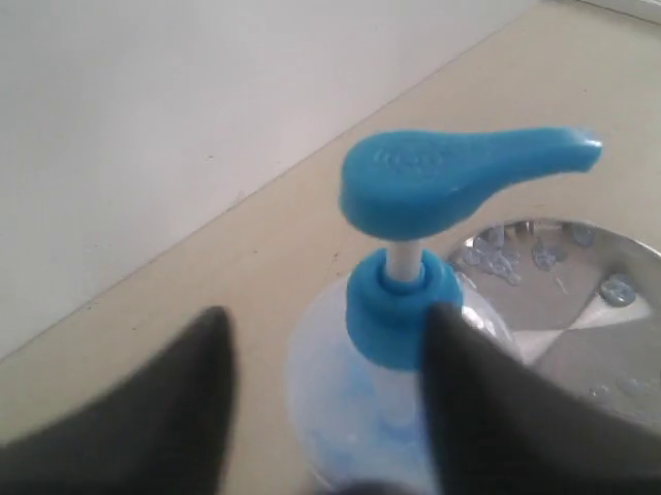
Operator: How far is it from the spot at pixel (68, 212) over to the blue collar at pixel (398, 305)? Answer in cm. No need to be exact. Answer in JSON.
Robot: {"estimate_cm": 34}
Operator: So is the blue collar at pixel (398, 305) further from the camera than 20 centimetres, would you say? Answer in JSON.
Robot: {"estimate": false}
Operator: What's the distance to the spot at pixel (510, 397) from the camera position? Answer in cm. No need to be exact. Answer in JSON.
Robot: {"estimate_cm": 7}
Operator: Distance from the spot at pixel (658, 417) to the spot at pixel (516, 86)? Answer in cm. No need to be exact. Answer in JSON.
Robot: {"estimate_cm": 40}
Operator: Is the spot at pixel (221, 350) further away from the camera than the spot at pixel (479, 429)? Answer in JSON.
Robot: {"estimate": true}
Operator: depth of the spot at pixel (658, 417)
Answer in cm. No need to be exact. Answer in JSON.
Robot: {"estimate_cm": 31}
Operator: Give me the range from the camera to the spot at pixel (516, 86). Answer in cm. No need to be exact. Answer in JSON.
Robot: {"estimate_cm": 60}
Operator: What's nearer the camera in this picture, the spot at pixel (202, 468) or the spot at pixel (68, 212)? Answer in JSON.
Robot: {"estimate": "spot at pixel (202, 468)"}
